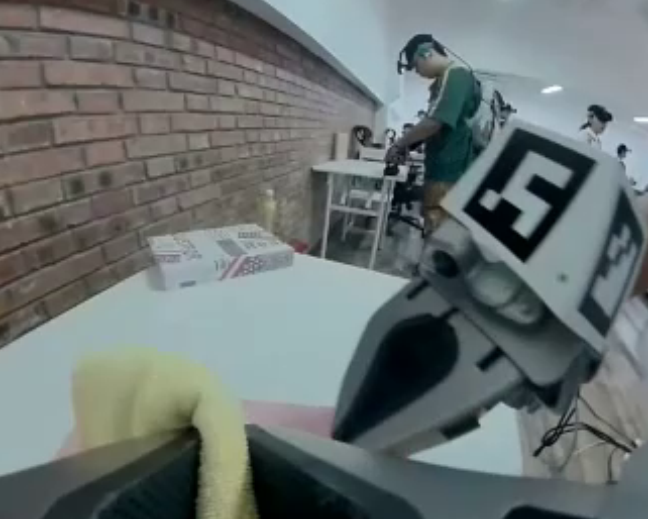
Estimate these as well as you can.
Prompt: What distance separates point [451, 249] from the camera?
Response: ~160 millimeters

Prompt: In terms of distance to the camera, which is greater: point [481, 176] or the cloth at [206, 515]?
Response: Point [481, 176]

Prompt: What's the as-the-crow-flies distance from the cloth at [206, 515] to point [461, 225]?
Response: ~169 millimeters

Prompt: How far does the camera sit from point [461, 225]?
Response: ~164 millimeters

Prompt: Guess how far point [426, 148] is from the lens.
Response: ~1755 millimeters

Prompt: what's the real distance point [426, 148] to point [451, 249]
Response: ~1791 millimeters

Prompt: Any idea how far point [372, 55] is from point [150, 215]?
Response: ~2894 millimeters

Prompt: I want to know how far point [150, 215] is from the camera.
Response: ~727 millimeters

